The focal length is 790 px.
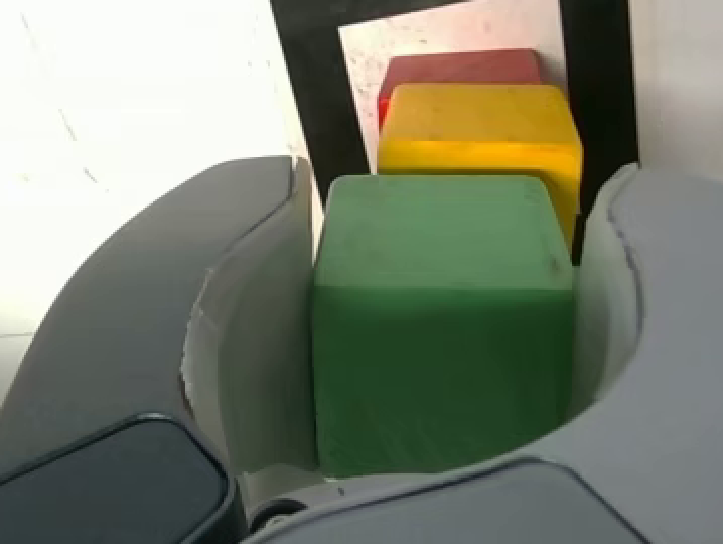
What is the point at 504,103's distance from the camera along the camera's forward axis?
0.17 m

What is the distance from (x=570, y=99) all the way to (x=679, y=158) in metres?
0.04

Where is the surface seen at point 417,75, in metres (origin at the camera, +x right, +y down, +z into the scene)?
(0.016, -0.056, 0.222)

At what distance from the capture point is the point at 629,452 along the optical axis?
6.4cm

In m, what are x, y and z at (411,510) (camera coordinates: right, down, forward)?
(0.004, 0.018, 0.061)

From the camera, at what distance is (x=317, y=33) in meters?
0.23

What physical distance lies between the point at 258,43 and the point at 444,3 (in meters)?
0.06

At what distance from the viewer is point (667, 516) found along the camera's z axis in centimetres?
5.9

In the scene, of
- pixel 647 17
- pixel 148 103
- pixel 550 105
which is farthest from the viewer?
pixel 148 103

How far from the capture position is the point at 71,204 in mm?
267

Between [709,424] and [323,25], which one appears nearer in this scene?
[709,424]

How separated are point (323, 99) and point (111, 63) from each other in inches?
2.67

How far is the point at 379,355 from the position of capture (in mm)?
118

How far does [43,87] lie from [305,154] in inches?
3.48

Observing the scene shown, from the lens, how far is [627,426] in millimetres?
66

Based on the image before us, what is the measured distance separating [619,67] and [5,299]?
0.754 feet

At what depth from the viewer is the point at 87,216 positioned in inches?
10.60

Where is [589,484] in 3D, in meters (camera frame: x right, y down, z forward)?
(0.017, 0.016, 0.062)

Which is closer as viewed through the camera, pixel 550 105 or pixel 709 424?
pixel 709 424

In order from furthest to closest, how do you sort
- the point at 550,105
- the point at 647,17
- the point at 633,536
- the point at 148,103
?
1. the point at 148,103
2. the point at 647,17
3. the point at 550,105
4. the point at 633,536

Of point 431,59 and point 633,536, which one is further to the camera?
point 431,59

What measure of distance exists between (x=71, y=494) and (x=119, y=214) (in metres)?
0.21

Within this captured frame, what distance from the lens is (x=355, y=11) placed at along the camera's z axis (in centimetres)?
22.3
